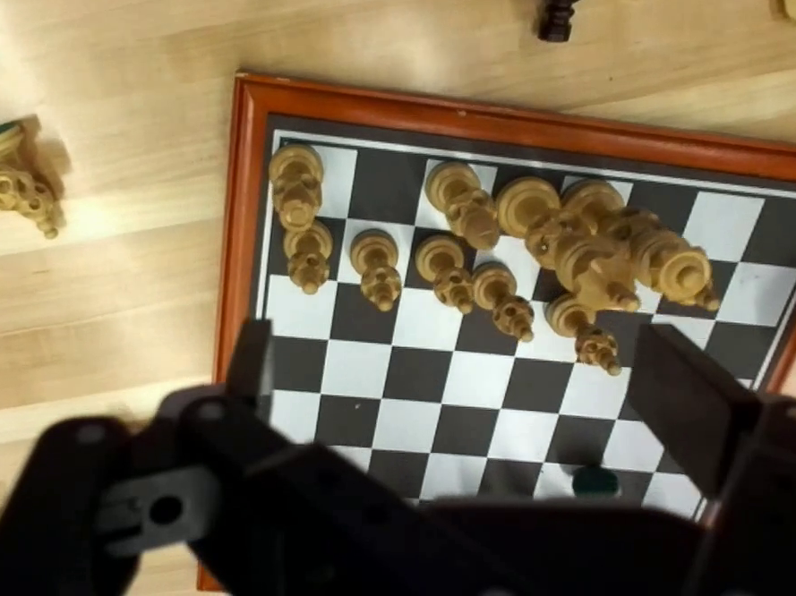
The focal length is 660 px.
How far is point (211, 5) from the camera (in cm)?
34.6
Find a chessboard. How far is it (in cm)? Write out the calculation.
Location: (466, 411)
Edge pixels: (223, 274), (794, 349)
Size in the image = √((794 − 223)² + (349 − 274)²) = 576 px
Real size ≈ 36.4 cm
Distance = focal length × real size ÷ size in the image = 660 × 36.4 ÷ 576 = 41.7 cm
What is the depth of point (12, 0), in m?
0.341
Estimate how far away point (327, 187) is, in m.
0.367
